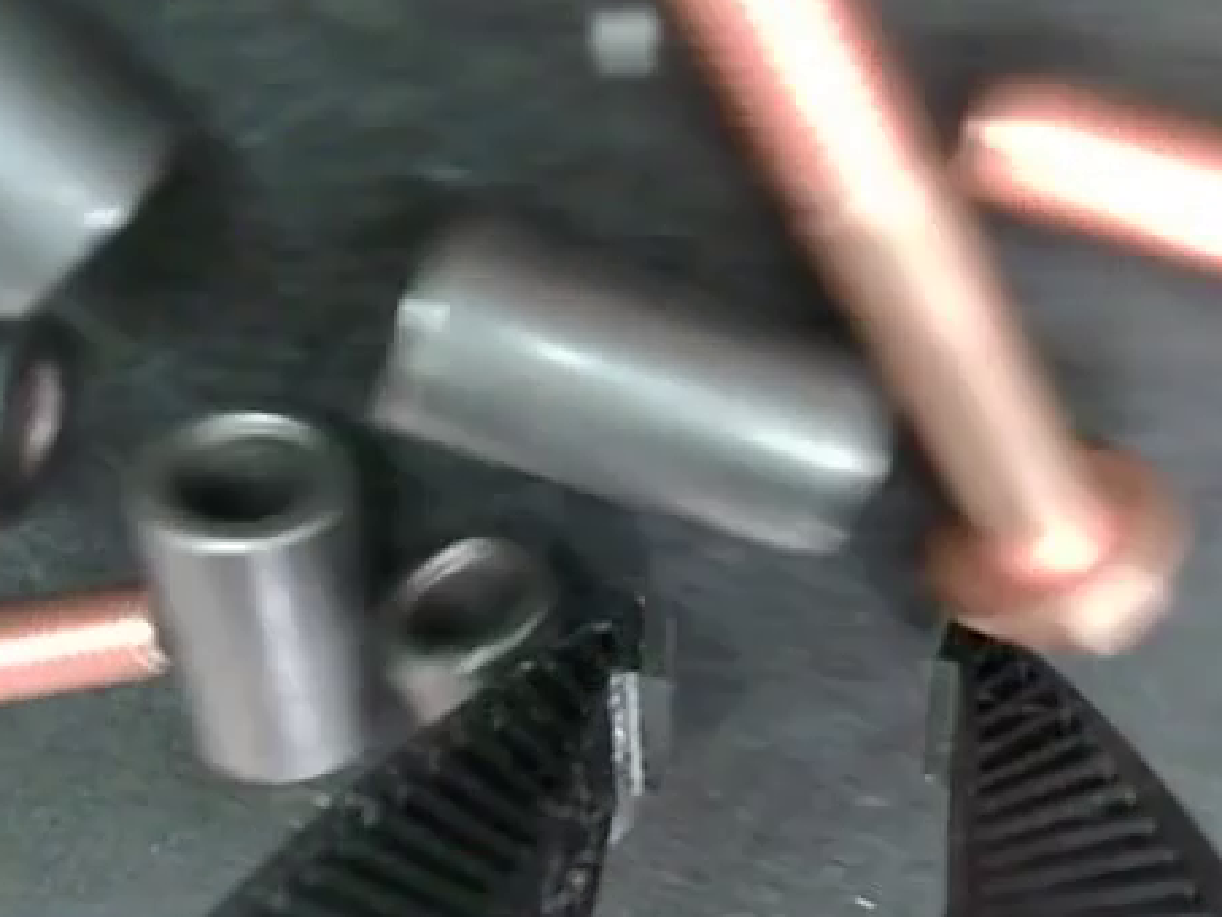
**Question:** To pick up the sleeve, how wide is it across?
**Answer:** roughly 1.7 cm

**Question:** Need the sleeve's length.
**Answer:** roughly 3.8 cm

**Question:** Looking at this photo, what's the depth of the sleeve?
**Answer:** roughly 8.8 cm

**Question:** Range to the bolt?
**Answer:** roughly 8.3 cm

